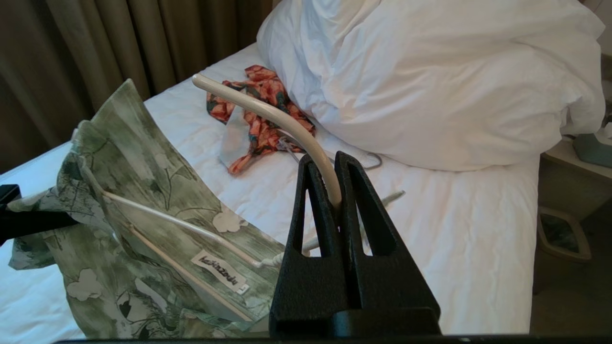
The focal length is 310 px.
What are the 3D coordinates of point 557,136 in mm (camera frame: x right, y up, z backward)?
(729, 110, -878)

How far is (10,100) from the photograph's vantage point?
1256mm

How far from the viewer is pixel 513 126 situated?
0.808m

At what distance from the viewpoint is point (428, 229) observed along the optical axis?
72.5 centimetres

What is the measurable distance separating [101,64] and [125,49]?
0.141 meters

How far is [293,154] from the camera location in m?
0.851

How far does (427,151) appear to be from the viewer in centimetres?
83.6

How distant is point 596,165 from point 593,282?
0.482m

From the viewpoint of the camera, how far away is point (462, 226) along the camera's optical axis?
0.740 m

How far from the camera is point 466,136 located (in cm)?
81.7

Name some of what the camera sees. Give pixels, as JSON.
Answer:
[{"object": "hanger", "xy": [267, 115]}]

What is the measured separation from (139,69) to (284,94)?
3.189 feet

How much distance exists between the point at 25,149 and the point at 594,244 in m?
2.410

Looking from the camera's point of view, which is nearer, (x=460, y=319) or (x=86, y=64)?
(x=460, y=319)

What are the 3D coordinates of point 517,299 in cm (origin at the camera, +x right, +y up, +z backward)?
(43.8, -26.1, -63.0)

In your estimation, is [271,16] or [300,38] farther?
[271,16]

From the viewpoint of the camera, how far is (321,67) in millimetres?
862

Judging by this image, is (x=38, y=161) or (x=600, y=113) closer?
(x=38, y=161)
